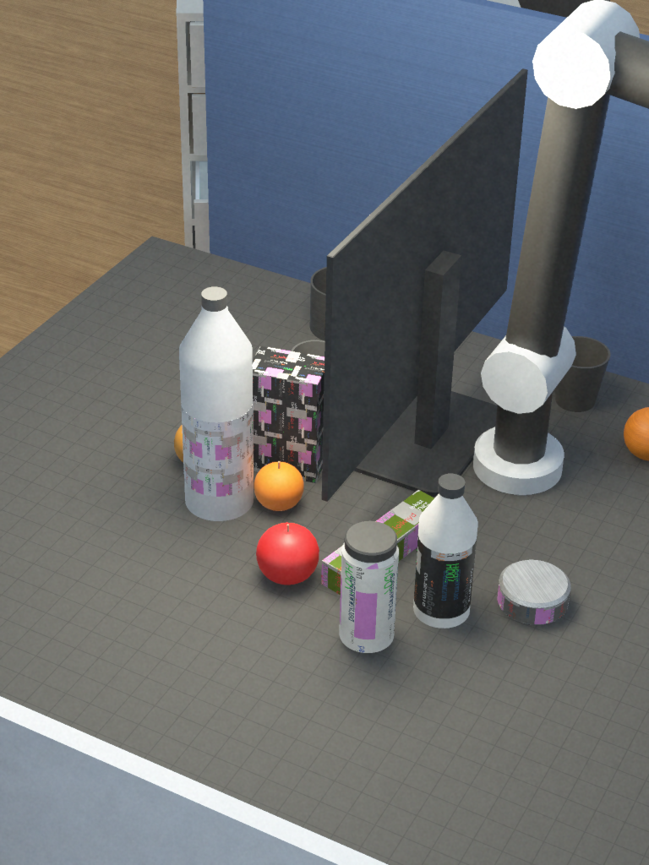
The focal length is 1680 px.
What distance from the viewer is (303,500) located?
7.088 ft

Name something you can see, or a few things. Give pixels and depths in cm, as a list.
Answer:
- jar (368, 586): 186.9 cm
- can (533, 592): 197.5 cm

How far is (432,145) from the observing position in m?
2.578

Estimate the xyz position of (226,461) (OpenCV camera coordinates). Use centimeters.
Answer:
(-12.0, 3.6, 207.0)

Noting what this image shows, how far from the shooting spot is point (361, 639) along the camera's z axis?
75.56 inches

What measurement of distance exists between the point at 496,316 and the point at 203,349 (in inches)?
32.55

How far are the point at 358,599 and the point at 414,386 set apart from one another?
15.56 inches

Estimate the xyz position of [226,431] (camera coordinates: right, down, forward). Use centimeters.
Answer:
(-12.0, -0.2, 204.2)

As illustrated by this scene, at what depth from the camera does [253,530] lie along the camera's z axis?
2.112 metres

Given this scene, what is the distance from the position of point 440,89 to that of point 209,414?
2.506ft

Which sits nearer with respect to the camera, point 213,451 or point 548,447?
point 213,451

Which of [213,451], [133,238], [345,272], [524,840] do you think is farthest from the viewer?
[133,238]

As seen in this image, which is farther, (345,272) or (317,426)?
(317,426)

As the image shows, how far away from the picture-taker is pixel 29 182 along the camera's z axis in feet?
13.923

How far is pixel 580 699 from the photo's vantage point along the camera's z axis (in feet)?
6.185

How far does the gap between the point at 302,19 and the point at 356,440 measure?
2.718 feet

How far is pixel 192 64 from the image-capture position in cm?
326.0

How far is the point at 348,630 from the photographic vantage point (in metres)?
1.921
